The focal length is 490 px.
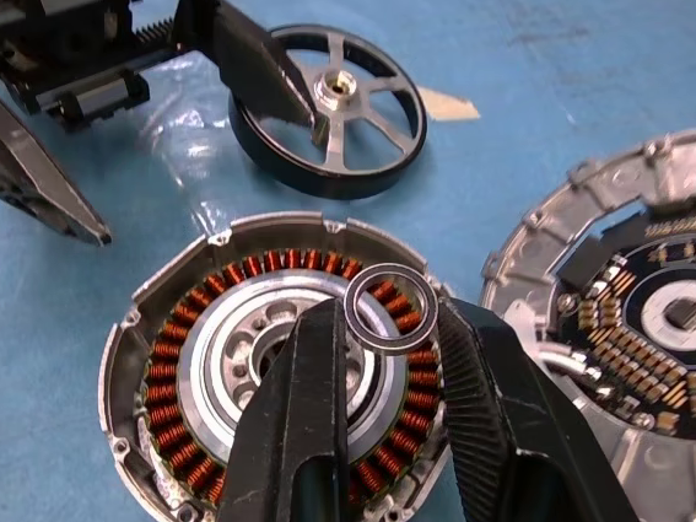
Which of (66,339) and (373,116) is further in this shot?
(373,116)

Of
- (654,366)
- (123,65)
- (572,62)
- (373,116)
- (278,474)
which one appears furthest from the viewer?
(572,62)

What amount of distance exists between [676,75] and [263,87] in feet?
0.865

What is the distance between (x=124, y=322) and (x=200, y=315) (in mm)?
20

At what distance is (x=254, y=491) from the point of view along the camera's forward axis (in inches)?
2.22

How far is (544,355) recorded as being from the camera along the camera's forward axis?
4.55 inches

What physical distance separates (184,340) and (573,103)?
0.245 m

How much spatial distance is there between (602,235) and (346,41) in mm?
157

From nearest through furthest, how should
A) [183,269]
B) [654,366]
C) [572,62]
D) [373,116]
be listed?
1. [654,366]
2. [183,269]
3. [373,116]
4. [572,62]

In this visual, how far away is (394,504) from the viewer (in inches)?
4.41

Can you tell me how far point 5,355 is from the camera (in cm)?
15.9

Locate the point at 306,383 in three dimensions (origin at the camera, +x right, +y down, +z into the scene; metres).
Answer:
(-0.006, 0.018, 0.070)

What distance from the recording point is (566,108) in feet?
0.879

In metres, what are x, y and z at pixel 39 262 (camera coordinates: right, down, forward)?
(-0.117, 0.001, 0.180)

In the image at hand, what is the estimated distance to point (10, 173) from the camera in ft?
0.385

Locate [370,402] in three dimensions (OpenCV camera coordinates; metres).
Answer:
(0.006, 0.036, 0.122)

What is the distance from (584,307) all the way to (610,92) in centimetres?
21.4

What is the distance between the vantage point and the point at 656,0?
13.67 inches

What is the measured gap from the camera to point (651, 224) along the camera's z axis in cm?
11.9

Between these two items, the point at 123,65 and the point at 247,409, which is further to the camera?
the point at 123,65

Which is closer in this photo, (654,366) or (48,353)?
(654,366)

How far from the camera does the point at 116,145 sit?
0.217m

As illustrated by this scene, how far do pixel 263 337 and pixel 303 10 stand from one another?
246 mm
